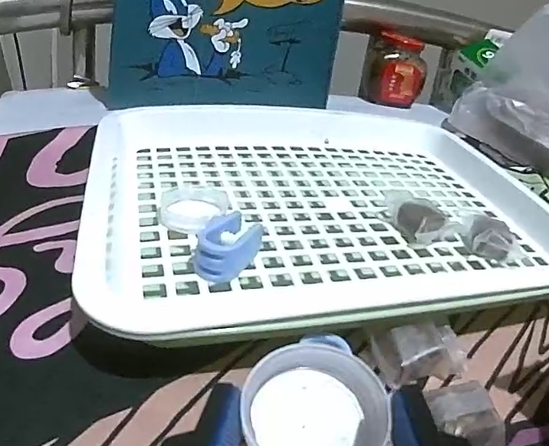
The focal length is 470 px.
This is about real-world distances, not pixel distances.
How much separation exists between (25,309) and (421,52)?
2.142ft

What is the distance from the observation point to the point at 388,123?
435 mm

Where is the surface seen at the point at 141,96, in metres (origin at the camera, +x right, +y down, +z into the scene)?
(-0.148, -0.142, 0.498)

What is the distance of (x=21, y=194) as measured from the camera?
0.306 m

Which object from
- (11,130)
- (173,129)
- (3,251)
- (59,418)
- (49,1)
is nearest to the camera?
(59,418)

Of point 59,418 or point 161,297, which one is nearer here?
point 59,418

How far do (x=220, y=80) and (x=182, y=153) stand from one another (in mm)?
190

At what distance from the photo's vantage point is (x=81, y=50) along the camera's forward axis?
0.546 metres

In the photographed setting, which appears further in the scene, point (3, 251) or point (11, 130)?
point (11, 130)

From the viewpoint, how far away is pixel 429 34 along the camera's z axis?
2.186 feet

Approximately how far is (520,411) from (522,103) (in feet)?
1.427

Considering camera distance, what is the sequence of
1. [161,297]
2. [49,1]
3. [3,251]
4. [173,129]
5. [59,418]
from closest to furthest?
[59,418]
[161,297]
[3,251]
[173,129]
[49,1]

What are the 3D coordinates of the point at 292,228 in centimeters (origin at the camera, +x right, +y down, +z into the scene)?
(1.1, 0.3, 28.5)

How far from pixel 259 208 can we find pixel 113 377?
5.92 inches

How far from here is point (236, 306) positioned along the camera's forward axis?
17.9 cm

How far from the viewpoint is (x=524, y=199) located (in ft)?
1.094

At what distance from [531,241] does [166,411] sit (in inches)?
11.12

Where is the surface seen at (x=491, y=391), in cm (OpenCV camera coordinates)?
(10.4, 8.0, 19.9)

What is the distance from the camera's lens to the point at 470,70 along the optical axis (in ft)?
1.985

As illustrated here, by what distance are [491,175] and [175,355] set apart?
0.301m

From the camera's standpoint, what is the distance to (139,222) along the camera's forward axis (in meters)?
0.270

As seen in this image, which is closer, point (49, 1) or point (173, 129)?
point (173, 129)

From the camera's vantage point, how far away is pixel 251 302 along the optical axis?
18.2 centimetres
